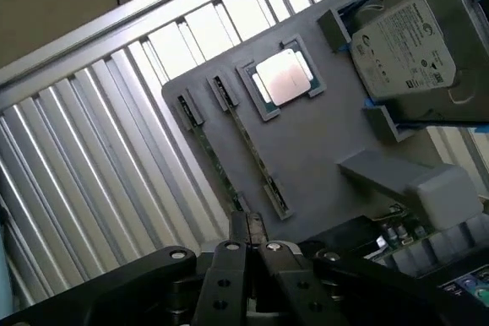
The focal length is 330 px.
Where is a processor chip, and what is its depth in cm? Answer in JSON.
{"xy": [284, 77], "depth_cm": 29.9}
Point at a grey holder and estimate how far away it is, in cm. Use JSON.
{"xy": [312, 149], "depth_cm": 31.4}
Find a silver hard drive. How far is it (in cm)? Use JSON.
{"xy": [409, 51], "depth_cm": 22.3}
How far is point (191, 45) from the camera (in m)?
0.323
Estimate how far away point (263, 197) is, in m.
0.317
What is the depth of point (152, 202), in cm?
32.6
